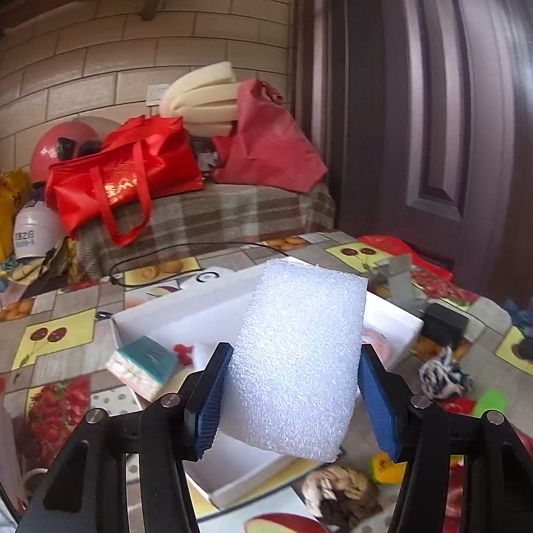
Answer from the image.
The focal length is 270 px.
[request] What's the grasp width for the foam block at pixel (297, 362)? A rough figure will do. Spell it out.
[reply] five centimetres
